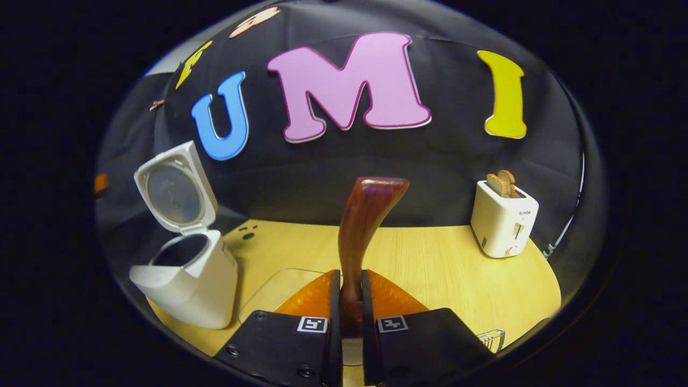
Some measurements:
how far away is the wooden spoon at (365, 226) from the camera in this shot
About 3.7 inches.
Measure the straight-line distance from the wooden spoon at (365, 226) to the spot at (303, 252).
It comes to 16.5 inches.
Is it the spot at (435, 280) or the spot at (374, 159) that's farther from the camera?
That would be the spot at (374, 159).
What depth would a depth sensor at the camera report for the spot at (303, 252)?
18.1 inches from the camera.
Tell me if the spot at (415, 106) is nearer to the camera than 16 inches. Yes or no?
yes
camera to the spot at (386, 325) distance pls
Depth: 2.3 inches.
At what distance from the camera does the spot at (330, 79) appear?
I'd say 11.5 inches.
